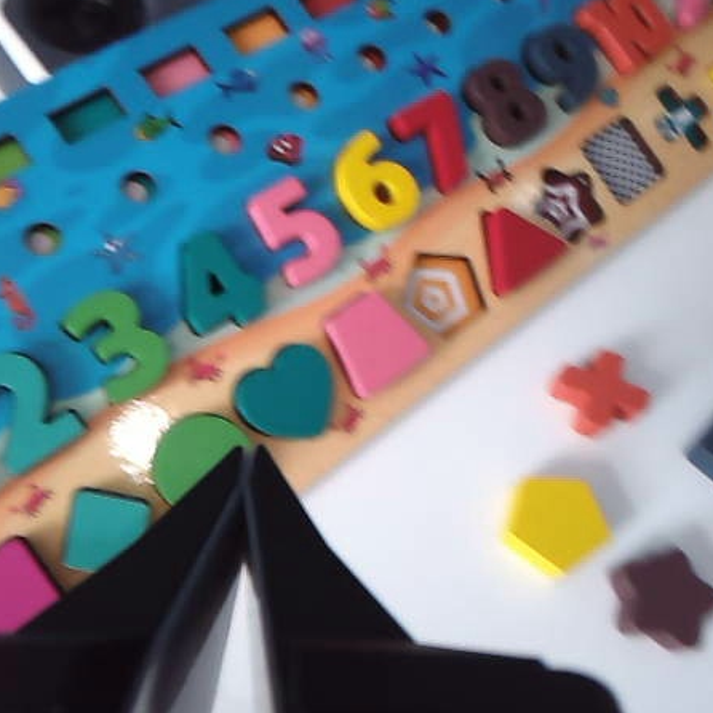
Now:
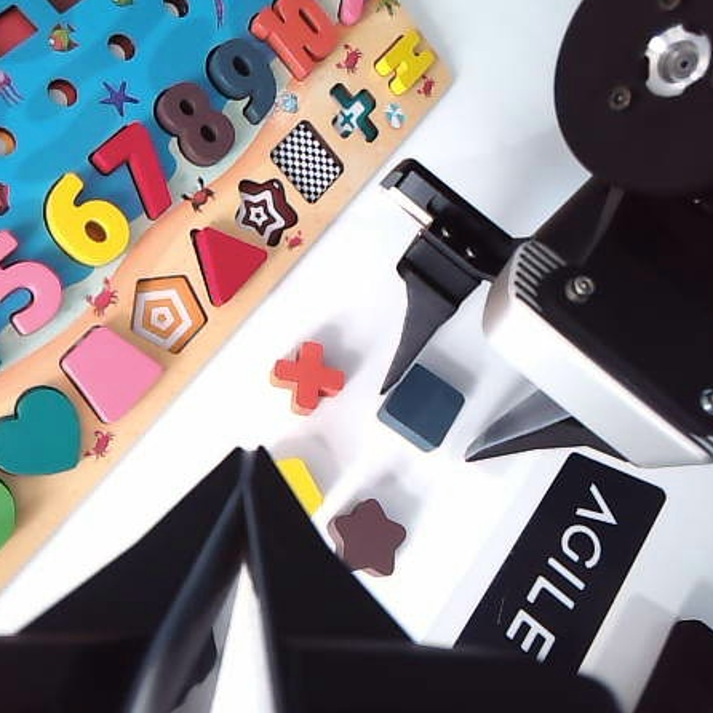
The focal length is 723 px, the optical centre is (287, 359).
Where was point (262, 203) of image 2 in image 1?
[565, 198]
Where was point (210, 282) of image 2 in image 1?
[495, 269]
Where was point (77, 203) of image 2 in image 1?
[370, 162]
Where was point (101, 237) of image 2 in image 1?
[388, 200]
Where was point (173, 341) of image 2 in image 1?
[443, 326]
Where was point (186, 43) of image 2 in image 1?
[504, 26]
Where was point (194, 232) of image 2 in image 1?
[485, 214]
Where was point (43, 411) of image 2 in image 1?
[298, 371]
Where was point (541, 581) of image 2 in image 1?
out of view
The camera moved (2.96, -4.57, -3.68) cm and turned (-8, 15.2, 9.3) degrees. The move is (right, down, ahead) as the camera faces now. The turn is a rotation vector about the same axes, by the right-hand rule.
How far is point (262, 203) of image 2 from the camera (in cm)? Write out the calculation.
In image 1: (565, 198)
Lens distortion: small
With the camera's turn undone = (565, 198) rotated by (8, -15.2, -9.3) degrees = (332, 73)
Disparity in y = 73 - 203 = -130 px
Pixels from centre = 73 - 359 = -286 px
Depth = (focal length * move down - pixels from centre * move ahead) / disparity = (723 * (-4.57) - (-286) * (-3.68)) / (-130) = (-3304.11 - 1052.48) / (-130) = -4356.59 / (-130) = 33.5 cm
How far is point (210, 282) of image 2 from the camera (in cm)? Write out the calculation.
In image 1: (495, 269)
Lens distortion: small
With the camera's turn undone = (495, 269) rotated by (8, -15.2, -9.3) degrees = (276, 152)
Disparity in y = 152 - 282 = -130 px
Pixels from centre = 152 - 359 = -207 px
Depth = (focal length * move down - pixels from centre * move ahead) / disparity = (723 * (-4.57) - (-207) * (-3.68)) / (-130) = (-3304.11 - 761.76) / (-130) = -4065.87 / (-130) = 31.3 cm
